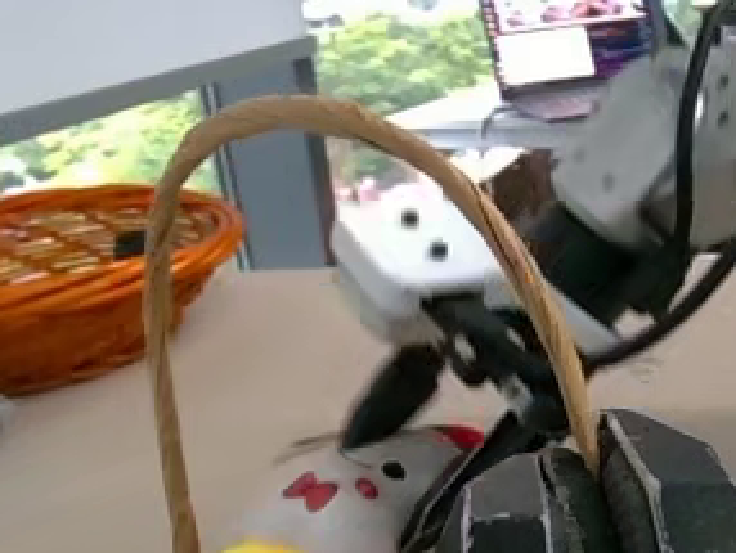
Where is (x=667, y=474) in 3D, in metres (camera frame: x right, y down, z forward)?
(0.023, 0.015, 0.074)

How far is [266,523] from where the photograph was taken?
0.37 meters

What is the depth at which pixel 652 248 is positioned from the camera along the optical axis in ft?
1.12

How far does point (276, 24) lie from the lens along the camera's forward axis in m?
1.45

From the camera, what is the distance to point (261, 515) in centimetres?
37.1

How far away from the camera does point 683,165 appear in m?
0.32

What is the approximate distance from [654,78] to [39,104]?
0.82 meters

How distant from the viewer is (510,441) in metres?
0.34

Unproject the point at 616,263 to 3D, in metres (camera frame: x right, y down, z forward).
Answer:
(0.085, -0.004, 0.348)

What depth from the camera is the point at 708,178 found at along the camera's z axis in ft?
1.04

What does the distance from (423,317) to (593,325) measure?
63 mm

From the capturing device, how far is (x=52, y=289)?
548 millimetres

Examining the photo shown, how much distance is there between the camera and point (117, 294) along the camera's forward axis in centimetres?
56.5

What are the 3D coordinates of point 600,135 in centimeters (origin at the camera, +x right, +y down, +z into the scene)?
(8.0, -4.8, 35.0)
